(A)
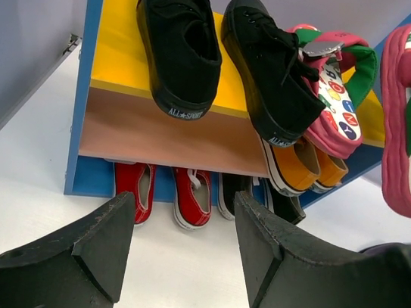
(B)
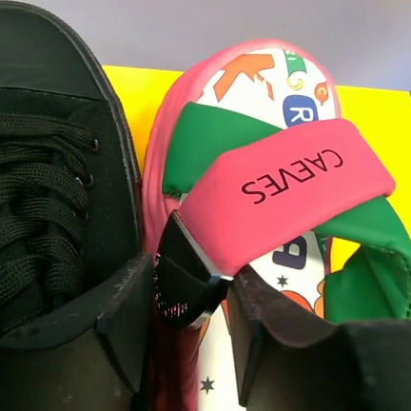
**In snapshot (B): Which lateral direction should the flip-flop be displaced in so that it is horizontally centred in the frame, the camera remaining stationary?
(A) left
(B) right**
(A)

